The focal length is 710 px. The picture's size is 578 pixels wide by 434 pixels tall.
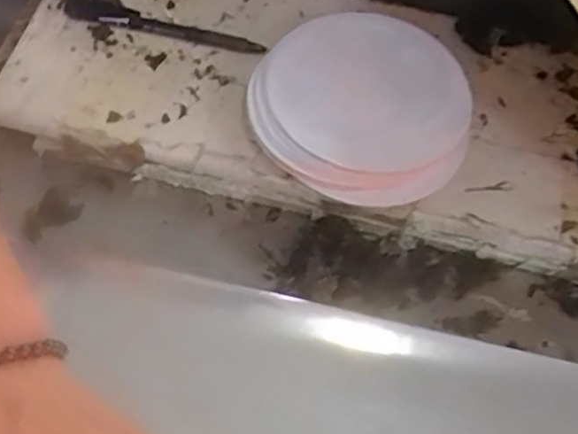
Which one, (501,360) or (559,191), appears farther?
(559,191)

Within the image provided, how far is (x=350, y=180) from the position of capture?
1.324 ft

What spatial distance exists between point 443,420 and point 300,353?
77 mm

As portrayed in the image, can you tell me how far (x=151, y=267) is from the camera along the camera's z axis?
39.1cm

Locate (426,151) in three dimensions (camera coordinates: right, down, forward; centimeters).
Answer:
(7.7, -3.7, 41.3)

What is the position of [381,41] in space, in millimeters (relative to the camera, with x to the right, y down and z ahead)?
(56, -108, 451)

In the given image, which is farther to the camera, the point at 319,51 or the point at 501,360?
the point at 319,51

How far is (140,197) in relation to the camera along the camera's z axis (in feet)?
1.418

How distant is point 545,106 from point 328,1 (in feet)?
0.521

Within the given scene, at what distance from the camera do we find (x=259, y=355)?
35.4 cm

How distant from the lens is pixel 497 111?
18.38 inches

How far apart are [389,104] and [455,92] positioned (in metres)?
0.043

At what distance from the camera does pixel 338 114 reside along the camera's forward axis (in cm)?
41.9

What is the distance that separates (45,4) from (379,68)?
22.7 centimetres

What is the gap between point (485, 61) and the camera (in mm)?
482

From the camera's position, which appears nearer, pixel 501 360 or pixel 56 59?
pixel 501 360

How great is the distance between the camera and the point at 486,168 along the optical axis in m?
0.440

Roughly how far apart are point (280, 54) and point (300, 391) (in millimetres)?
207

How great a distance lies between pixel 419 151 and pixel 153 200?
160 mm

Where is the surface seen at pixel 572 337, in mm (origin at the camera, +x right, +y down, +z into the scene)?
(159, 68, 413)

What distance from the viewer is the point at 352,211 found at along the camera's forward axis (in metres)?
0.419
